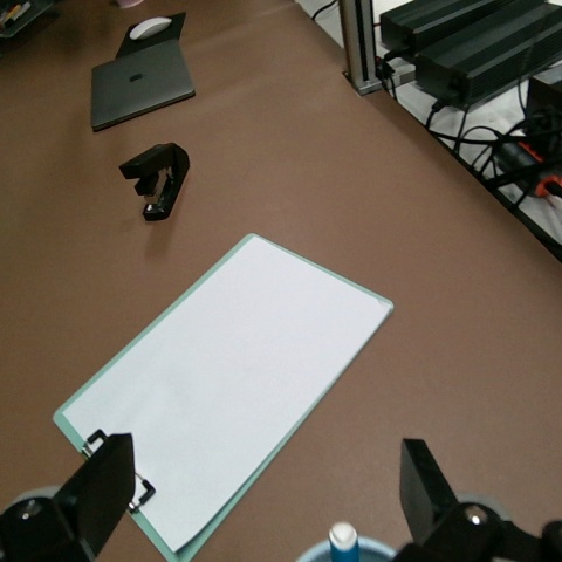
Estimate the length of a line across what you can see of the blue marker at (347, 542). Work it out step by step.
Actual size: about 1.6 cm
Endpoints: (329, 542), (358, 542)
Apparent size = 358 - 329 = 29 px
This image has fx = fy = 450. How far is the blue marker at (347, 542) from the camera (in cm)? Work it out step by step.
Distance = focal length * actual size / apparent size = 450 * 1.6 / 29 = 24.8 cm
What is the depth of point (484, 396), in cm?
39.4
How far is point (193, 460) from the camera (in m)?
0.41
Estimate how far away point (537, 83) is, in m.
0.56
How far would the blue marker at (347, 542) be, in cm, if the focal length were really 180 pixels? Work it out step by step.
Distance = focal length * actual size / apparent size = 180 * 1.6 / 29 = 9.9 cm
